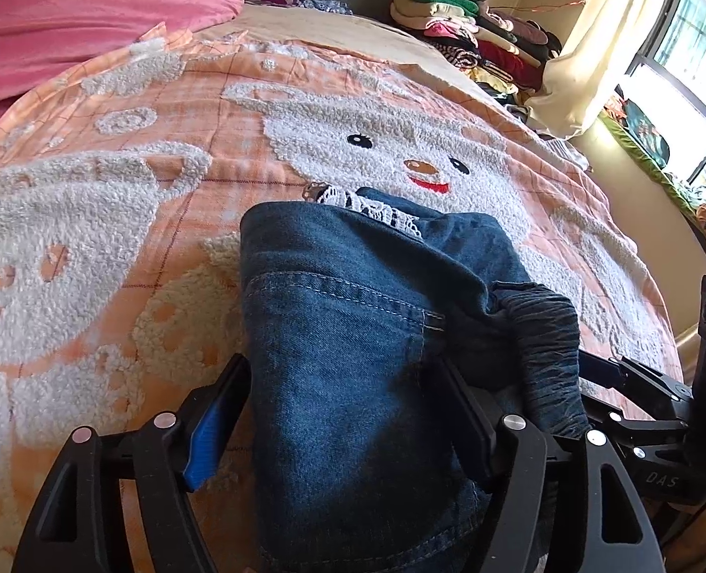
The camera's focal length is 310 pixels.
Between pixel (240, 340) and pixel (267, 112), the nearer to the camera turns out to be pixel (240, 340).
Seen from the camera, the bed @ (148, 285) lies at a depth of 0.132 m.
A string stretched from pixel (240, 340) to the bed @ (148, 285) would measure 0.058 m.
The straight-line distance between pixel (517, 240) and pixel (321, 462) is 0.264 m.
